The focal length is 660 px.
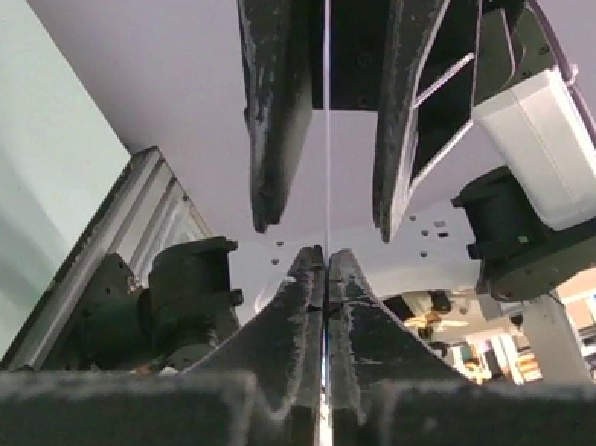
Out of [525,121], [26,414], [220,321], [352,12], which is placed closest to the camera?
[26,414]

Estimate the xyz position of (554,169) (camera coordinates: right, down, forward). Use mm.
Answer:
(169, -35, 421)

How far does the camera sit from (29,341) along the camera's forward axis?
52.3 centimetres

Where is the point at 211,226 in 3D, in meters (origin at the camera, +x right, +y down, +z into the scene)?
(-0.115, 0.003, 0.890)

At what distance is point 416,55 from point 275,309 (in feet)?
0.28

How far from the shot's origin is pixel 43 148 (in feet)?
2.04

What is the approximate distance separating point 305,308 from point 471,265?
41.4 cm

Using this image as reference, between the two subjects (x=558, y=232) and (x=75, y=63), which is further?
(x=75, y=63)

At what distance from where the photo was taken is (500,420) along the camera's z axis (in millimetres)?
33

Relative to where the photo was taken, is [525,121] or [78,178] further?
[78,178]

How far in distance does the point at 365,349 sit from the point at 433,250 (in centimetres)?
42.7

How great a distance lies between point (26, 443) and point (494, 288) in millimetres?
494

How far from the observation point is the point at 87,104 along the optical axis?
723 mm

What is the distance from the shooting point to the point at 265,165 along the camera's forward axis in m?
0.16

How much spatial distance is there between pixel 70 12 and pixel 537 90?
22.58 inches

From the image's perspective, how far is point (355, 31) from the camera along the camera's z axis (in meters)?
0.21

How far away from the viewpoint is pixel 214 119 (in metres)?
0.81

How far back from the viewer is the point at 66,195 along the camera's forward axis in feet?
2.07

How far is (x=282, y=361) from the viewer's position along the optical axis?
0.278 feet

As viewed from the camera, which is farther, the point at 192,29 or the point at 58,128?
the point at 192,29

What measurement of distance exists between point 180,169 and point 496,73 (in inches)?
23.16

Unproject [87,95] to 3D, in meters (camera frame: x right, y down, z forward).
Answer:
(-0.231, -0.143, 0.730)

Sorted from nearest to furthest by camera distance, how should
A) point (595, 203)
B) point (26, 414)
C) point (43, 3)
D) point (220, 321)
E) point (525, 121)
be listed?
point (26, 414) → point (525, 121) → point (595, 203) → point (220, 321) → point (43, 3)
